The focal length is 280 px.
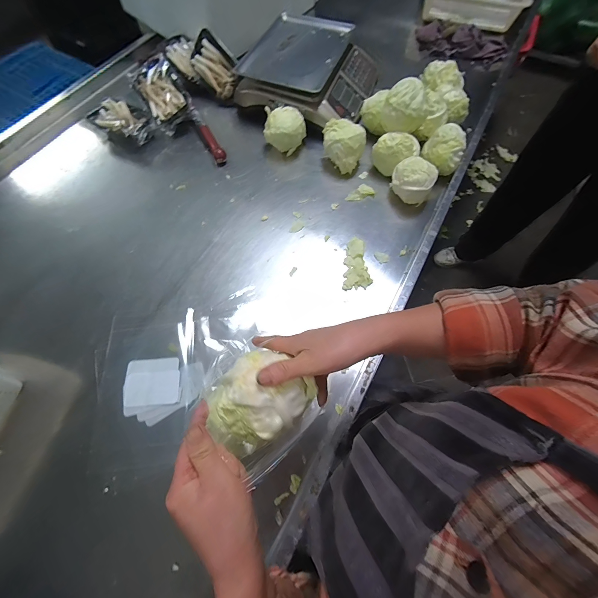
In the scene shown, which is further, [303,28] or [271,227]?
[303,28]

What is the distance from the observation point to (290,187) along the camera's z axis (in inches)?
28.19

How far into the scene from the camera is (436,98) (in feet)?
2.237

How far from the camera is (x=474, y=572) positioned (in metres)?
0.163

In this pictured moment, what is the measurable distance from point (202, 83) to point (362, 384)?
94.1cm

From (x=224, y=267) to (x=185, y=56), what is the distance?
0.685 meters

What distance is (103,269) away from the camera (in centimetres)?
63.9

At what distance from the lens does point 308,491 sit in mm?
433

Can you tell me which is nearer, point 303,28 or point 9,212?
point 9,212

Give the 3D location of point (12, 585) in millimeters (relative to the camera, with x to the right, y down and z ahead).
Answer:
(-459, 459, 454)

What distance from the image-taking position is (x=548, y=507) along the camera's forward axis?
0.160m

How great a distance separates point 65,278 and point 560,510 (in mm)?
834

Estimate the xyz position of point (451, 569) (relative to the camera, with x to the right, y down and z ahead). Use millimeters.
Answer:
(92, 164, 171)

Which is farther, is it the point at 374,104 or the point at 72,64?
the point at 72,64

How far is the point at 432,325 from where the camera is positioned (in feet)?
0.945

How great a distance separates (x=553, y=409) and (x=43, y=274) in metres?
0.878

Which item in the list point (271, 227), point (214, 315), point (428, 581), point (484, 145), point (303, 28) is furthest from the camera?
point (484, 145)

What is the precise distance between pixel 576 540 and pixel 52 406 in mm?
768

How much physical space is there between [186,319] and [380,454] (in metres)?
0.445

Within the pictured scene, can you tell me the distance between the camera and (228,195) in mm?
713

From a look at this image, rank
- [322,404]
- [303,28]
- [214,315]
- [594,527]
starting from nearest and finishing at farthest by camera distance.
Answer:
1. [594,527]
2. [322,404]
3. [214,315]
4. [303,28]

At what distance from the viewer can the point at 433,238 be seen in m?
0.615

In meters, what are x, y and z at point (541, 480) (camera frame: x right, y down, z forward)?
(0.148, 0.111, 0.172)
